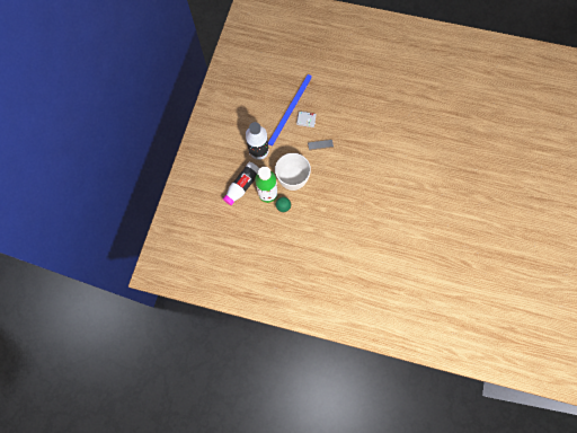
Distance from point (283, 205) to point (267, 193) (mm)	57 millimetres
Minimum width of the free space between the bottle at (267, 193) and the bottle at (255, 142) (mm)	80 millimetres
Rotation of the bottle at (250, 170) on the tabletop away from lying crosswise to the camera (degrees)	55°
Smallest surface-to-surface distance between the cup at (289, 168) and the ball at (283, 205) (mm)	24 millimetres
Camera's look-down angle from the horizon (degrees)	72°
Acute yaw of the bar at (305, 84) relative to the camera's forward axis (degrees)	29°
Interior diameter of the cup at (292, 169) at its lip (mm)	90 millimetres
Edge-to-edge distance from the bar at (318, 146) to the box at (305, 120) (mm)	49 millimetres
